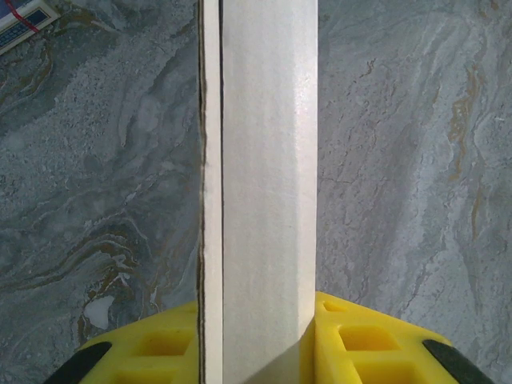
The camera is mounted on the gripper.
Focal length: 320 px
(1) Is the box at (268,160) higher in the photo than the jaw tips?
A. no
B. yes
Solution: B. yes
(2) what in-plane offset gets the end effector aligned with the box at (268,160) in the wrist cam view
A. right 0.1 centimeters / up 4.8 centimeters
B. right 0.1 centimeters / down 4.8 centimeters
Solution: A. right 0.1 centimeters / up 4.8 centimeters
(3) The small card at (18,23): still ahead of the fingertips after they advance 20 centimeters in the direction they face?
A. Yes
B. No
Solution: B. No
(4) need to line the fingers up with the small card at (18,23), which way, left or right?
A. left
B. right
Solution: A. left
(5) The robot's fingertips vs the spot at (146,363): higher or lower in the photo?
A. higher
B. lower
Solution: A. higher
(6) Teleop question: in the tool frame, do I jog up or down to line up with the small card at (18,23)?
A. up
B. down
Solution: A. up
